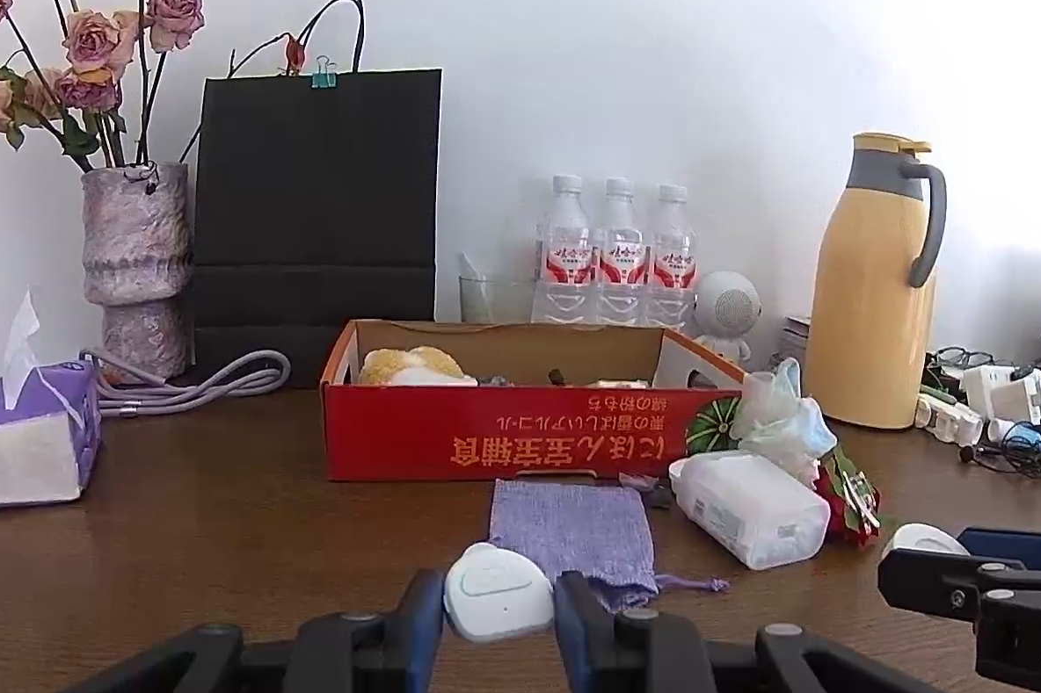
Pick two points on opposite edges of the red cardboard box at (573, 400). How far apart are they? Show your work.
Physical size ≈ 27.5 cm
Edge pixels: (322, 400), (713, 400)
Apparent size = 713 - 322 = 391 px
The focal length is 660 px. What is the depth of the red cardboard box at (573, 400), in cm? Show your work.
Depth = focal length · physical size / apparent size = 660 · 27.5 / 391 = 46.4 cm
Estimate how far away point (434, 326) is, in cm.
64.2
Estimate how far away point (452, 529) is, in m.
0.396
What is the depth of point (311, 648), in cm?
8.7
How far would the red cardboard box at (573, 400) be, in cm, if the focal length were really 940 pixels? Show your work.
Depth = focal length · physical size / apparent size = 940 · 27.5 / 391 = 66.1 cm
